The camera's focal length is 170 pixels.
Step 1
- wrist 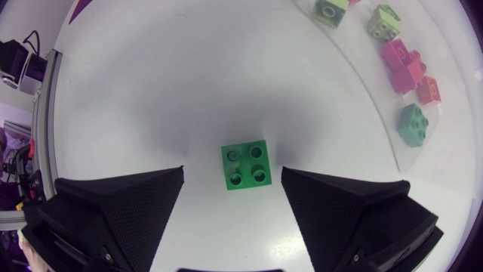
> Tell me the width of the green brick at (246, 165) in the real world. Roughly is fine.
3 cm
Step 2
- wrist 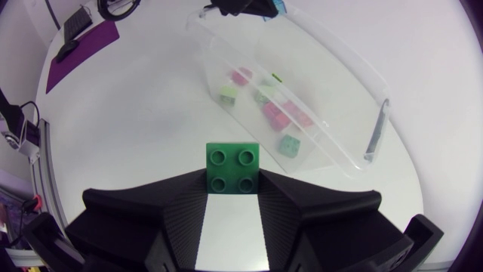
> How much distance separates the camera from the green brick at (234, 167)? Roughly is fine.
10 cm
